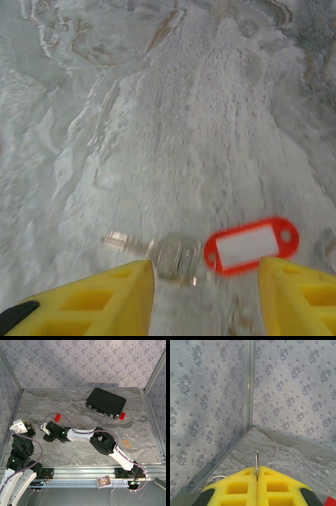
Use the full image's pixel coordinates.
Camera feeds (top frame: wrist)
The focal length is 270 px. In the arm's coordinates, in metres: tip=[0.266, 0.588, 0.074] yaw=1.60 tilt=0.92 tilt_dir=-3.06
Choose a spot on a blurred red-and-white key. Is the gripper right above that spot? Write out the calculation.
Blurred red-and-white key: at (248, 245)
Spot straight below the gripper: (212, 282)
Offset right in the image ≈ 0.019 m
Offset up in the image ≈ 0.017 m
Image right, in the arm's axes = (cos(yaw), sin(yaw)) = (cos(1.60), sin(1.60)) = (-0.029, 1.000)
Image up, in the arm's axes = (-sin(yaw), cos(yaw)) = (-1.000, -0.029)
Move = offset right × image right + offset up × image up = 0.019 × (-0.029, 1.000) + 0.017 × (-1.000, -0.029) = (-0.018, 0.019) m
New position = tip + move = (0.266, 0.588) + (-0.018, 0.019) = (0.248, 0.607) m
Length of the move = √((-0.018)² + 0.019²) = 0.026 m
Lined up (within 0.02 m)? 0.026 ≥ 0.02, so no
